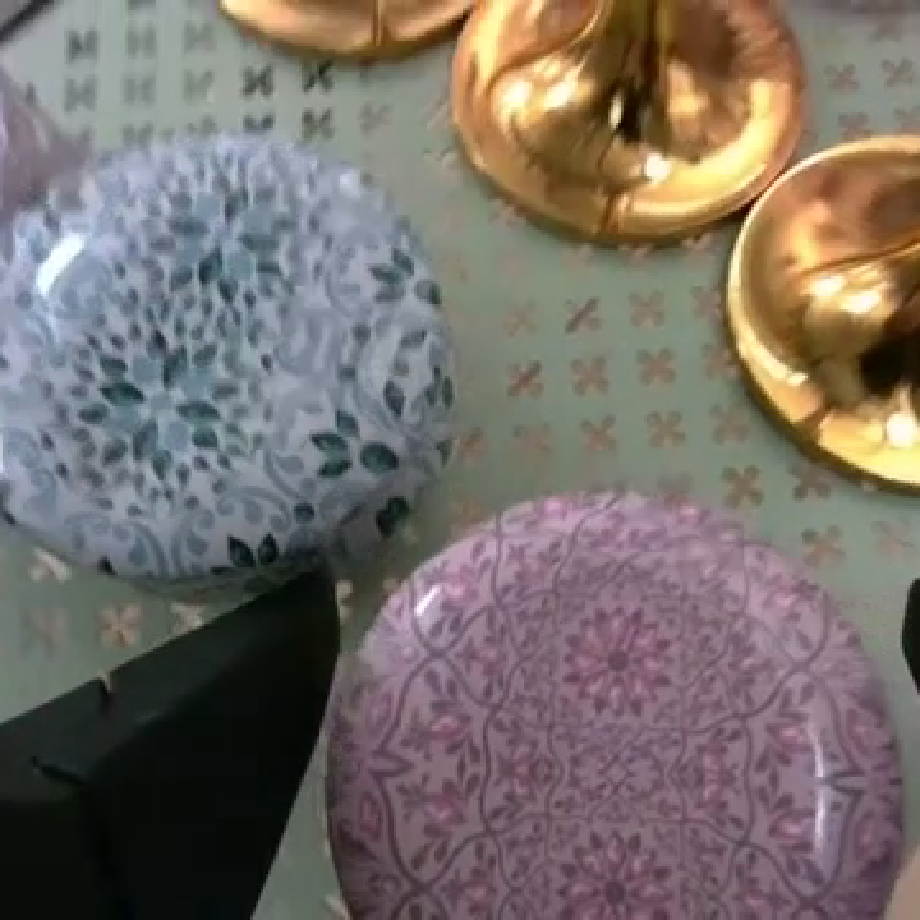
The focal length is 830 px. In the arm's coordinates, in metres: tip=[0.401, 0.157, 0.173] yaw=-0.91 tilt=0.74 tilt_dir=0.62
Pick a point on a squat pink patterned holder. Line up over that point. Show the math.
Squat pink patterned holder: pixel (609, 691)
Going straight down, the gripper lands at: (628, 612)
Offset right in the picture ~ -0.005 m
Offset up in the picture ~ -0.013 m
Picture right, in the arm's axes = (cos(yaw), sin(yaw)) = (cos(-0.91), sin(-0.91)) = (0.614, -0.790)
Picture up, in the arm's axes = (-sin(yaw), cos(yaw)) = (0.790, 0.614)
Move = offset right * picture right + offset up * picture up = -0.005 * (0.614, -0.790) + (-0.013) * (0.790, 0.614) = (-0.013, -0.004) m
Goal = tip + move = (0.401, 0.157) + (-0.013, -0.004) = (0.388, 0.153) m
Distance to move = sqrt((-0.013)**2 + (-0.004)**2) = 0.014 m
Lined up before moving (within 0.02 m)? 0.014 < 0.02, so yes
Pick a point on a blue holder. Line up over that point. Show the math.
Blue holder: pixel (200, 361)
Going straight down, the gripper lands at: (628, 612)
Offset right in the picture ~ -0.049 m
Offset up in the picture ~ 0.022 m
Picture right, in the arm's axes = (cos(yaw), sin(yaw)) = (cos(-0.91), sin(-0.91)) = (0.614, -0.790)
Picture up, in the arm's axes = (-sin(yaw), cos(yaw)) = (0.790, 0.614)
Move = offset right * picture right + offset up * picture up = -0.049 * (0.614, -0.790) + 0.022 * (0.790, 0.614) = (-0.013, 0.052) m
Goal = tip + move = (0.401, 0.157) + (-0.013, 0.052) = (0.388, 0.209) m
Distance to move = sqrt((-0.013)**2 + 0.052**2) = 0.054 m
Lined up before moving (within 0.02 m)? 0.054 >= 0.02, so no
